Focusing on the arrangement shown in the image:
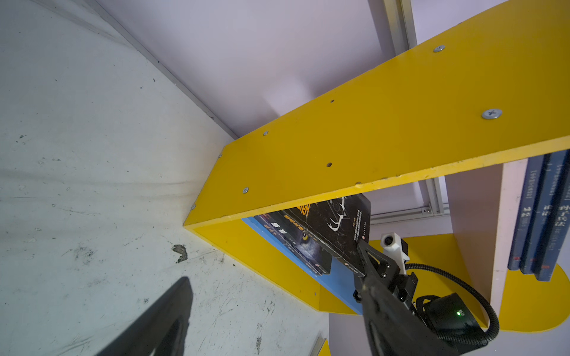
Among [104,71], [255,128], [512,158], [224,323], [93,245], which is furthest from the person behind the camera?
[255,128]

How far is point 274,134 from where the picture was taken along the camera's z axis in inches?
13.98

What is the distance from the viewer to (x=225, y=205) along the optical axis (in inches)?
12.06

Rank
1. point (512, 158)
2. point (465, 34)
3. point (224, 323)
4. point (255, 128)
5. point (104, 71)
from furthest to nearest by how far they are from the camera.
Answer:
point (255, 128)
point (224, 323)
point (104, 71)
point (465, 34)
point (512, 158)

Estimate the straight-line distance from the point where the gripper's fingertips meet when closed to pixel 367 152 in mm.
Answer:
161

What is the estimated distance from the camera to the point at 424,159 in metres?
0.164

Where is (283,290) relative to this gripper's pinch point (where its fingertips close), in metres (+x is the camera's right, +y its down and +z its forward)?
(0.012, 0.230, 0.426)

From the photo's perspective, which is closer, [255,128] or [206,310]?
[206,310]

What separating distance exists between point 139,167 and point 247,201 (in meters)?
0.186

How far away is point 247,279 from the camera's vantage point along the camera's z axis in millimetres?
435

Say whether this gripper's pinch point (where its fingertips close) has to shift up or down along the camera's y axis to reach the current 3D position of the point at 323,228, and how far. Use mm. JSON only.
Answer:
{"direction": "down", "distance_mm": 29}

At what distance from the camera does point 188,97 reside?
1.399 ft

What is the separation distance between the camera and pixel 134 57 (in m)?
0.352

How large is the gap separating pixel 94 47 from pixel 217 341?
0.489 m

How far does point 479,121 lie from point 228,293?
432 millimetres

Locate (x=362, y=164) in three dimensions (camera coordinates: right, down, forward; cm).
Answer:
(8.3, -1.0, 20.0)

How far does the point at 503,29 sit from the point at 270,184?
0.284m

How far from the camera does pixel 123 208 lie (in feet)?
0.941

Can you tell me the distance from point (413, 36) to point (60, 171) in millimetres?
508

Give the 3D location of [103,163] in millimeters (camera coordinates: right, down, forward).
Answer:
(-247, -15, 280)

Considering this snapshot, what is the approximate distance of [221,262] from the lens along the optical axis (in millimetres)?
394

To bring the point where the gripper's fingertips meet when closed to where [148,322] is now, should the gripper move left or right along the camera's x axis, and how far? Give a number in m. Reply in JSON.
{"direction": "left", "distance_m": 0.042}

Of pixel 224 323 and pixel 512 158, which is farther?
pixel 224 323

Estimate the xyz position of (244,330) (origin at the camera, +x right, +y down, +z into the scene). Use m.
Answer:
(-0.070, 0.290, 0.398)

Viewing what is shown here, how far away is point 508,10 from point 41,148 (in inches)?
21.09

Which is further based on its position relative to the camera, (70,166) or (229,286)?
(229,286)

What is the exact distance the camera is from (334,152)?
23.6cm
